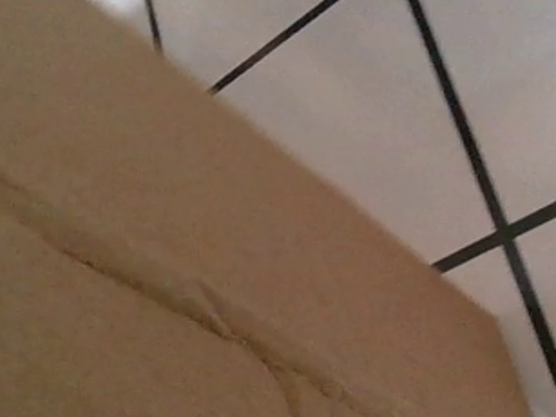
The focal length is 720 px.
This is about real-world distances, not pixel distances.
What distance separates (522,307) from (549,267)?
0.47 inches

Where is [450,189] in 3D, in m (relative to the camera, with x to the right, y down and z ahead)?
(0.047, -0.005, 0.196)

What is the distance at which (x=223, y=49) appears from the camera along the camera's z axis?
269mm

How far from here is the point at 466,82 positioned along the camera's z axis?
0.661 ft

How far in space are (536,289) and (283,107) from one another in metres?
0.11

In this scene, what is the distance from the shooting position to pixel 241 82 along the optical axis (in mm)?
259

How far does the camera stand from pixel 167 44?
0.956 ft

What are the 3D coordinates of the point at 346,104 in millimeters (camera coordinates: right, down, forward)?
(22, -32, 227)

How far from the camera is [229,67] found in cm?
26.5

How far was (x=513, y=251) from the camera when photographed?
0.18 metres

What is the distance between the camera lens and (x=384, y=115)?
0.710ft

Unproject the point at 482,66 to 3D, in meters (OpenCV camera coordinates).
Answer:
(0.057, -0.039, 0.199)

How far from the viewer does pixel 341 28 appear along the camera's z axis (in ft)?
0.77

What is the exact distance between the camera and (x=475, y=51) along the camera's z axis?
20.2cm

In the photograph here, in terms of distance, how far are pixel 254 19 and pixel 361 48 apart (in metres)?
0.05

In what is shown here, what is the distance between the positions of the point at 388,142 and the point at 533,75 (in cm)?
4.5
